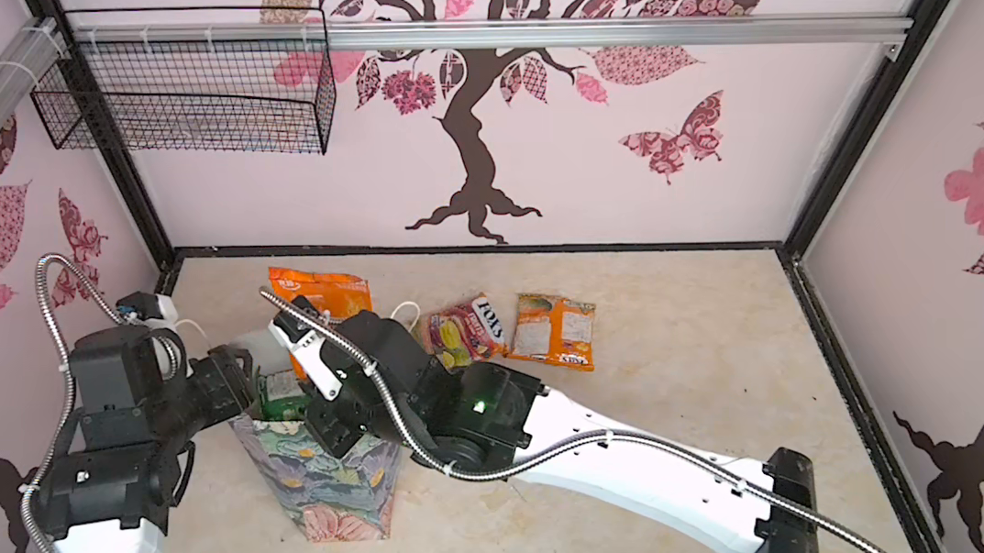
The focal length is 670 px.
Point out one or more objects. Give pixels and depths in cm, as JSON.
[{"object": "small orange snack packet", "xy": [562, 331], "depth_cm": 108.0}, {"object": "yellow-pink Fox's candy packet", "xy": [464, 333], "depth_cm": 106.4}, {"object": "black wire basket", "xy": [160, 76], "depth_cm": 96.1}]
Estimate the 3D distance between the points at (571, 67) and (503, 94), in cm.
11.2
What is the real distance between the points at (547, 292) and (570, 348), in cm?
15.5
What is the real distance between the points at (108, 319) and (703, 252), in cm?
100.7
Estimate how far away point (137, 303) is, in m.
0.631
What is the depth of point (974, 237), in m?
0.856
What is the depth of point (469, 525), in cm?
90.4
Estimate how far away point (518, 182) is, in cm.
119.2
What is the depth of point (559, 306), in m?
1.115
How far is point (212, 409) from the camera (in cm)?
65.1
